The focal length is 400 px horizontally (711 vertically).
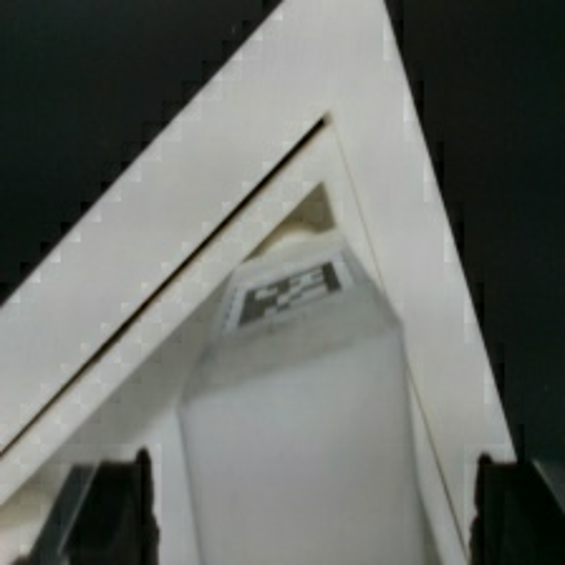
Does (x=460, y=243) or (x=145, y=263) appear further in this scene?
(x=460, y=243)

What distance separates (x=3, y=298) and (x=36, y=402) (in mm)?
41

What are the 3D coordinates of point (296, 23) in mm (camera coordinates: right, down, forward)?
(3, -38, 107)

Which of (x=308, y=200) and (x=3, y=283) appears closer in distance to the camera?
(x=308, y=200)

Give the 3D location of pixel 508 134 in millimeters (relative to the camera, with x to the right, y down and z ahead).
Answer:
(76, -27, 137)

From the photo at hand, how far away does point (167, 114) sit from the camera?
0.137 metres

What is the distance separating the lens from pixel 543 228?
0.140 m

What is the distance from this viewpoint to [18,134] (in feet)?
0.453

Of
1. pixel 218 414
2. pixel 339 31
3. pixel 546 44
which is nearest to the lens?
pixel 218 414

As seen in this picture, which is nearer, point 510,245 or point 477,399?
point 477,399

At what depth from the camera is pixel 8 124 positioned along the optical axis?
5.42 inches

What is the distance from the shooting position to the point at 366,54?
107 mm

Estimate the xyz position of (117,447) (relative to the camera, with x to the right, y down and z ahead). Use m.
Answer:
(-0.062, 0.035, 0.146)

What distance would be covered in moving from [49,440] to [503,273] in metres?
0.152

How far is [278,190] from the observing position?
11.1cm

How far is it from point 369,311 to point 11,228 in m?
0.137

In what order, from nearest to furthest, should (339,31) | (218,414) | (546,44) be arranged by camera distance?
(218,414)
(339,31)
(546,44)

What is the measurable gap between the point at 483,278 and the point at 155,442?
12.3 cm

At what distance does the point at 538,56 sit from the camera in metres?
0.134

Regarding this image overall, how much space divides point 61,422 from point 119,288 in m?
0.030

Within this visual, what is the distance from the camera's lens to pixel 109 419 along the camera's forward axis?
145 millimetres

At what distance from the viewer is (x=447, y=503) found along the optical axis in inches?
4.75

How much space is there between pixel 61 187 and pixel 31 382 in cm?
4.1
